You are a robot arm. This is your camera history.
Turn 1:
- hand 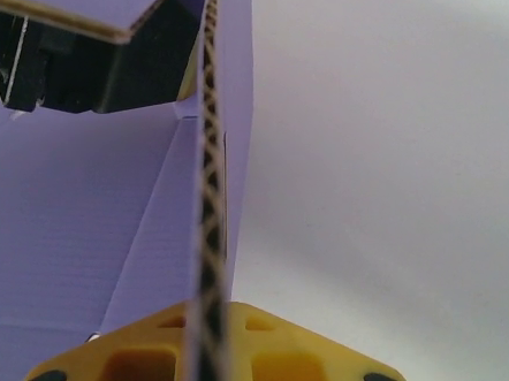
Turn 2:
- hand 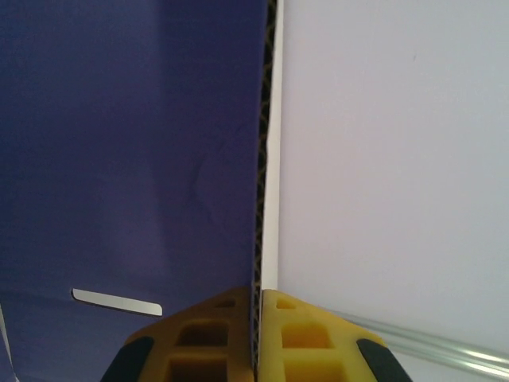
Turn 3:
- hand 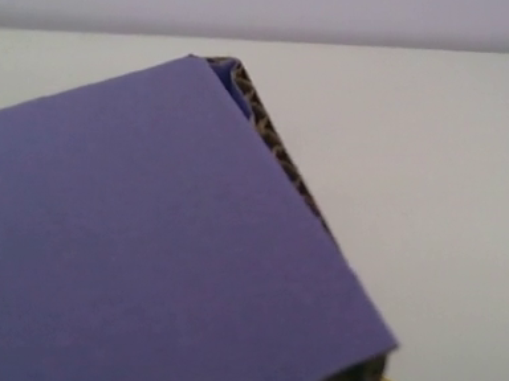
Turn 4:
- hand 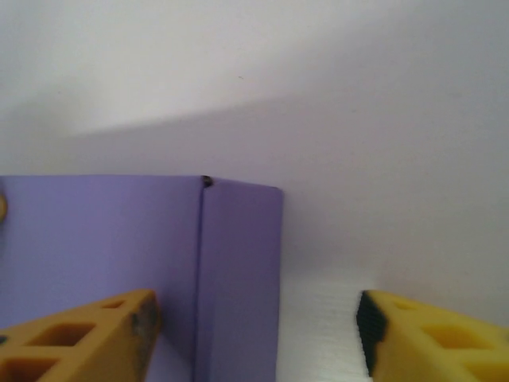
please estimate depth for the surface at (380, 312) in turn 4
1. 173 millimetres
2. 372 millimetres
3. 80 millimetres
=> 3
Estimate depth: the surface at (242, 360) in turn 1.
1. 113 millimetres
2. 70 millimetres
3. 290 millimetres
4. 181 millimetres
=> 2
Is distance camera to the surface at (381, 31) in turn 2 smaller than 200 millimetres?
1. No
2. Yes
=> 1
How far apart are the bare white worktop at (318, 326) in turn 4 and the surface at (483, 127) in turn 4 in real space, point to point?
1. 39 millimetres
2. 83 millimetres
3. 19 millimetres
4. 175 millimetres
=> 2
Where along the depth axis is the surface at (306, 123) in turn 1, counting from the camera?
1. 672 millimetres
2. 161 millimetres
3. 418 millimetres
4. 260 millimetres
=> 4
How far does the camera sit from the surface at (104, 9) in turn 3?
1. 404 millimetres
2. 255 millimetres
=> 1
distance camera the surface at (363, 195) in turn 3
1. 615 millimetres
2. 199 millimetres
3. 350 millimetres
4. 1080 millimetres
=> 3
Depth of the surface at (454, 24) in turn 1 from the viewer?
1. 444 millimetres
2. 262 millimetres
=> 2
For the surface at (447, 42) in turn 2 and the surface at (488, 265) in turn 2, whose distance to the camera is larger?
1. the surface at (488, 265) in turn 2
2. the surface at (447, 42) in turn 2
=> 1
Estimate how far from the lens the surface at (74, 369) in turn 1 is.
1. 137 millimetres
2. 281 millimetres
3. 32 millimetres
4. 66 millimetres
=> 4
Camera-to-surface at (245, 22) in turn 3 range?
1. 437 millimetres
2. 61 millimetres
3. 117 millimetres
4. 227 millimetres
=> 1
